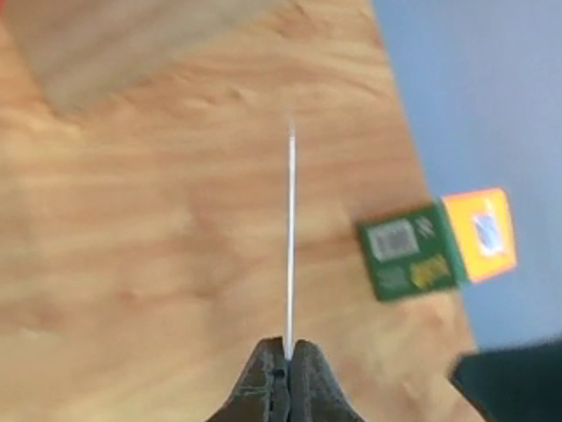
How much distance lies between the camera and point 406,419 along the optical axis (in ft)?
1.897

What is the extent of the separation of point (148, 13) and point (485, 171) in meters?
0.496

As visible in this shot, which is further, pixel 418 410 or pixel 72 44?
pixel 418 410

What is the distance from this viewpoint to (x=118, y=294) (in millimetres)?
383

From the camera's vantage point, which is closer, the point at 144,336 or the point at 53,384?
the point at 53,384

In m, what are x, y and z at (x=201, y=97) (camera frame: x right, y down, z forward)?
(-0.050, -0.070, 0.484)

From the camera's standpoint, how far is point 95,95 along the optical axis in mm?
369

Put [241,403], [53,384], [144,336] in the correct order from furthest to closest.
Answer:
[144,336]
[53,384]
[241,403]

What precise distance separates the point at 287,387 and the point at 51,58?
0.297 meters

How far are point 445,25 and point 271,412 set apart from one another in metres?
0.707

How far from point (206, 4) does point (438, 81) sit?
1.595 feet

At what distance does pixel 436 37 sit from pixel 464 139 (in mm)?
105

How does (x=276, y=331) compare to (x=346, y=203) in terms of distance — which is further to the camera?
(x=346, y=203)

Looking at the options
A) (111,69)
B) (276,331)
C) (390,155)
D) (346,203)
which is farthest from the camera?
(390,155)

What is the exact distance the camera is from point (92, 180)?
15.44 inches

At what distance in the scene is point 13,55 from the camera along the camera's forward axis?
1.226 feet

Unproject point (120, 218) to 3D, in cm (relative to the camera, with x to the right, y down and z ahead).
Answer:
(-8.4, 0.5, 39.9)

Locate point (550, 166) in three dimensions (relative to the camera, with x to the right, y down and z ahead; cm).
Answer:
(25.7, -4.2, 72.2)

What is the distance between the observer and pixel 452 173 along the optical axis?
773 mm

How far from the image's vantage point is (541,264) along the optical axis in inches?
29.07

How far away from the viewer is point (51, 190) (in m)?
0.369

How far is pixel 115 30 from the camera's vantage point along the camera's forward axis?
34.7cm

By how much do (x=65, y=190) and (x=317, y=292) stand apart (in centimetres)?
21.2
